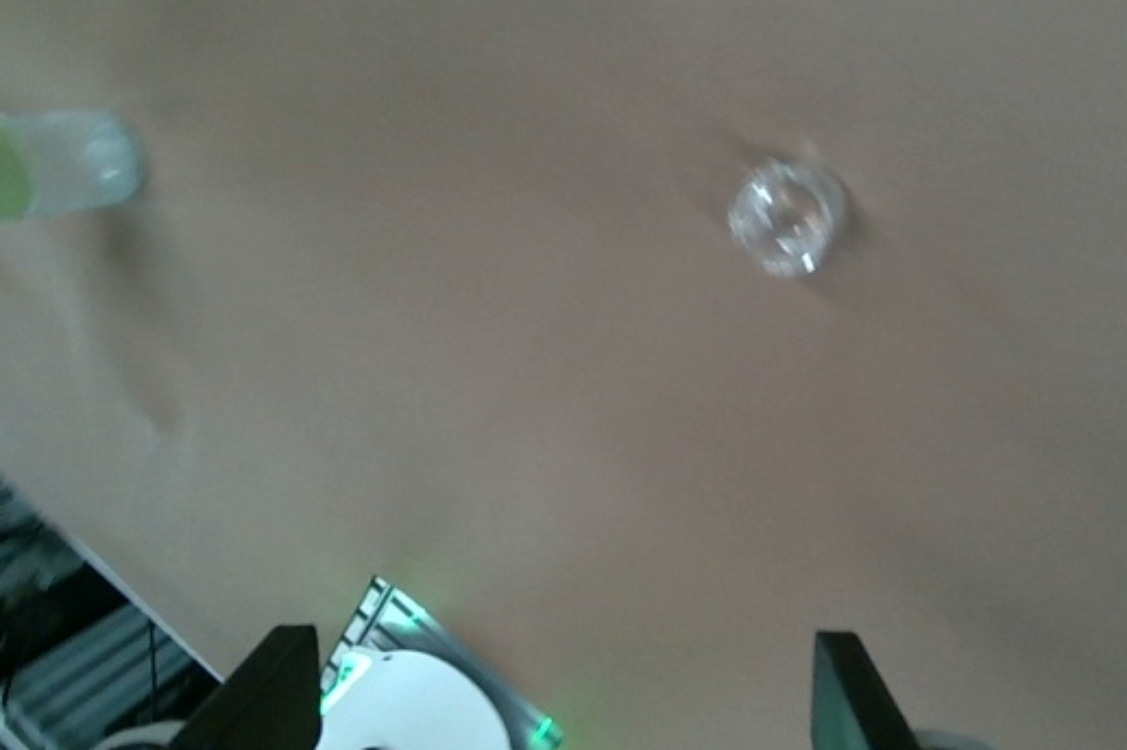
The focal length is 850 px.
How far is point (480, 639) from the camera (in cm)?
65.6
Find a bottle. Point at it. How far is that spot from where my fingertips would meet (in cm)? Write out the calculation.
Where the fingertips would meet: pixel (573, 648), depth ≈ 16.4 cm
Bottle: pixel (25, 168), depth ≈ 57.2 cm
Forward = object depth − fingertip depth = 57.2 − 16.4 = 40.8 cm
Right of the fingertips ≈ -40.3 cm
Down from the fingertips ≈ -17.8 cm
Distance = √(forward² + right² + down²) = √(40.8² + (-40.3)² + (-17.8)²) = 60.0 cm
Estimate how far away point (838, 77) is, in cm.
42.6
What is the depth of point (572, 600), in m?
0.605
